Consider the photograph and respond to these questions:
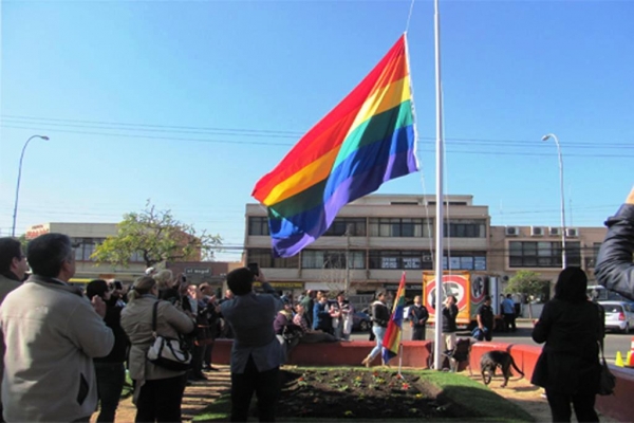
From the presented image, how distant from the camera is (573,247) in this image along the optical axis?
54312 mm

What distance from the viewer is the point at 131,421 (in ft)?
23.4

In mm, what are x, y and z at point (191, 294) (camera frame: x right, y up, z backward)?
(-2480, -1643, -10844)

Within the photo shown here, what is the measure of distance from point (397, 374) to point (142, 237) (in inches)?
1555

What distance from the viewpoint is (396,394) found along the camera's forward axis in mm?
8258

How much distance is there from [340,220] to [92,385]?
179 ft

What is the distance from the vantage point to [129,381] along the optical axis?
9766 mm

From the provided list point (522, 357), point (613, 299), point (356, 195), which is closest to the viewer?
point (356, 195)

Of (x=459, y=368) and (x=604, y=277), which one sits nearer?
(x=604, y=277)

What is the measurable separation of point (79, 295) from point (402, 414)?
5.04 meters

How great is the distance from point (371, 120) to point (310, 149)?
1105 millimetres

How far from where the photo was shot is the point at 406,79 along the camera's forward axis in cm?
909

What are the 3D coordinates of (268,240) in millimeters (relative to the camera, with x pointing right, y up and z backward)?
(-5142, -3108, -58562)

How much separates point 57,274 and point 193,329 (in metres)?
2.01

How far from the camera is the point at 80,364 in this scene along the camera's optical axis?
319 centimetres

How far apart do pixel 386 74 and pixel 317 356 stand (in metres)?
6.71

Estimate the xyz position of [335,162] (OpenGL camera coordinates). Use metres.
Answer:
(0.29, 0.78, -8.65)

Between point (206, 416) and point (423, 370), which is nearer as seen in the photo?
point (206, 416)

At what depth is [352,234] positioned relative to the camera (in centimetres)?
5822

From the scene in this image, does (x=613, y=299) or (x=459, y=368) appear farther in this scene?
(x=613, y=299)

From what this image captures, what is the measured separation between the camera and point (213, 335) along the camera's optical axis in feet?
40.7

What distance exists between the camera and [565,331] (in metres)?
4.63

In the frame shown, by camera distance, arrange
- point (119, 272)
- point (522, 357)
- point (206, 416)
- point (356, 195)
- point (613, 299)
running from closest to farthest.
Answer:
point (206, 416) → point (356, 195) → point (522, 357) → point (613, 299) → point (119, 272)
